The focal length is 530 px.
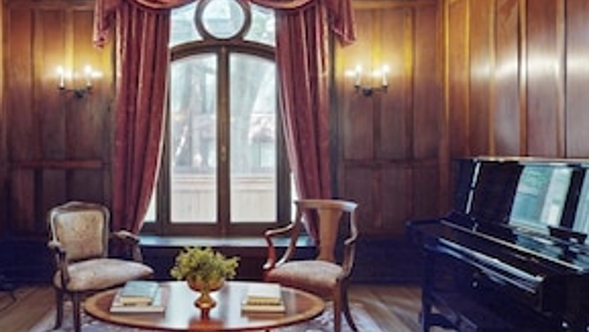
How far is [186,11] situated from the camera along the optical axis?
5.23m

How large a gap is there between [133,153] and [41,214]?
1109mm

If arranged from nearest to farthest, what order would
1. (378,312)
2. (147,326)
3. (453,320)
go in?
1. (147,326)
2. (453,320)
3. (378,312)

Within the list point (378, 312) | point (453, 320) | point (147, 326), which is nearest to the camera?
point (147, 326)

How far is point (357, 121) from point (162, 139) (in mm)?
1920

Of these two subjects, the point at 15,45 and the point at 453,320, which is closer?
the point at 453,320

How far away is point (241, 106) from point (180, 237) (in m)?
1.44

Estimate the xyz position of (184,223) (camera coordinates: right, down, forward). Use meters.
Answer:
(-1.14, 0.57, 5.31)

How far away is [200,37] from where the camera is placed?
5.23m

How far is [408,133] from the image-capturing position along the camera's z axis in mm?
5431

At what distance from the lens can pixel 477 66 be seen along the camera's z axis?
486 centimetres

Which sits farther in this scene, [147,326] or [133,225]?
[133,225]

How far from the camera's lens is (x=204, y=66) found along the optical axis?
5.28 metres

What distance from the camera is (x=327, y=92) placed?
526 cm

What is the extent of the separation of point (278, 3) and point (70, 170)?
8.49 ft

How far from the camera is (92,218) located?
4144mm

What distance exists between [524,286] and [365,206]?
9.32ft

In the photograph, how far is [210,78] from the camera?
5.29 m

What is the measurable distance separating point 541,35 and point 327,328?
8.39ft

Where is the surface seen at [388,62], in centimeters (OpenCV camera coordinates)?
(87, -102, 538)

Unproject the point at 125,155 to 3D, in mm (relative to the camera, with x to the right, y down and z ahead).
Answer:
(-1646, -100, 4957)

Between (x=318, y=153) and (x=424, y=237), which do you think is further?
(x=318, y=153)

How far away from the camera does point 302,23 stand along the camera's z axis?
515 cm
